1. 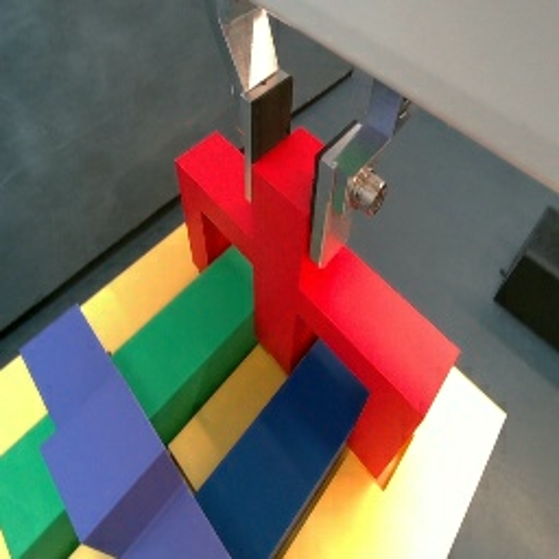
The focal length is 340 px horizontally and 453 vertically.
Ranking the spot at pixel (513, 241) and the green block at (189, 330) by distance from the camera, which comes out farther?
spot at pixel (513, 241)
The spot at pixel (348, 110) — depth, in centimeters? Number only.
44.7
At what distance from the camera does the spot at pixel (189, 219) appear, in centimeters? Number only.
21.2
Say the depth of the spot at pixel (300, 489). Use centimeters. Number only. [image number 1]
14.5
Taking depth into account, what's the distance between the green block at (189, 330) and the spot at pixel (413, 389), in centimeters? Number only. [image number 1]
11.6
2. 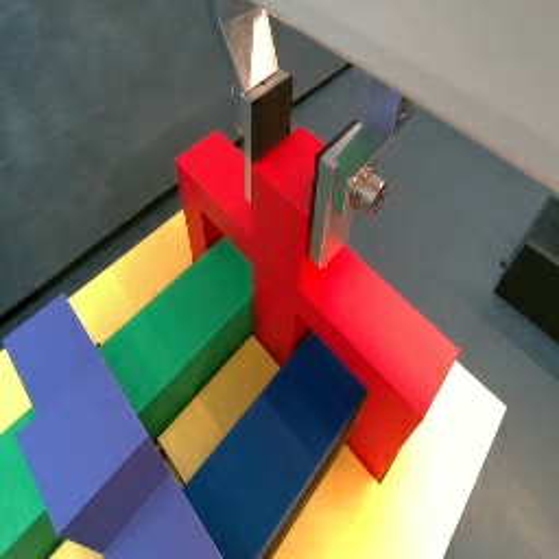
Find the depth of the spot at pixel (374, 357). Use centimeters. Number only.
13.8
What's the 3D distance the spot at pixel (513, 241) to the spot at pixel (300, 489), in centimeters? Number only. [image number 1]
32.4
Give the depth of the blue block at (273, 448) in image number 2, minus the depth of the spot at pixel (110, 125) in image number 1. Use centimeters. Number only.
-16.3
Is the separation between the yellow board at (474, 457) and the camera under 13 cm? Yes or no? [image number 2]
No.
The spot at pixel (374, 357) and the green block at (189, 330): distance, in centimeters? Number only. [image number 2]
9.5
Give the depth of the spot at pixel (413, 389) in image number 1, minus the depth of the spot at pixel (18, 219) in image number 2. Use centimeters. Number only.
-14.2
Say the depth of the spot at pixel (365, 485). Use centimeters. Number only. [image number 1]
18.0
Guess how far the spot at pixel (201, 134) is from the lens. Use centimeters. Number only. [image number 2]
35.9
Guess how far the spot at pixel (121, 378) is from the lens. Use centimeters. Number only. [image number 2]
16.6
